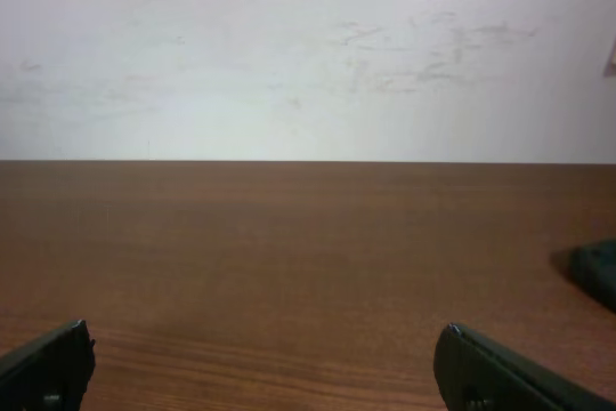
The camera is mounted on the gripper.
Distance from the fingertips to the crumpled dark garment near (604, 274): 367 mm.
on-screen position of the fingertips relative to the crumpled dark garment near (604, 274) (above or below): Below.
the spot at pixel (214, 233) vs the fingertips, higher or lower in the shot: Higher.
